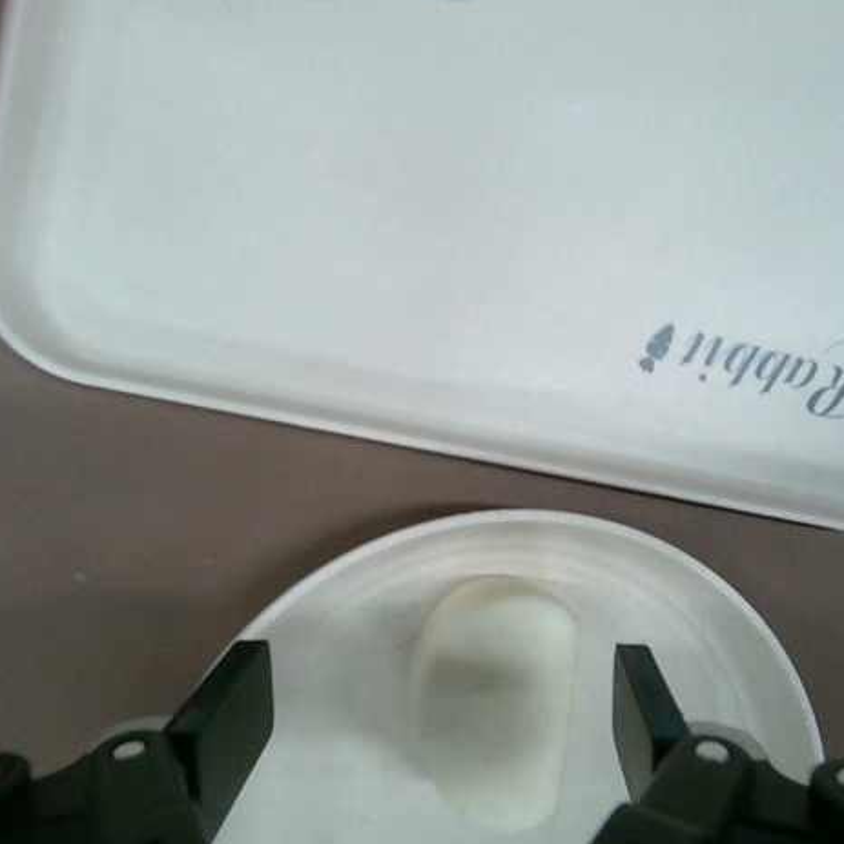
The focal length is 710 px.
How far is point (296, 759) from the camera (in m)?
0.199
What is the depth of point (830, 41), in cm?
22.7
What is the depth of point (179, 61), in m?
0.193
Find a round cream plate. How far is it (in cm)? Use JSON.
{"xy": [724, 649], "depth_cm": 21.6}
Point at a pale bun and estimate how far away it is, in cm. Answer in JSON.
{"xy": [489, 699], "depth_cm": 18.3}
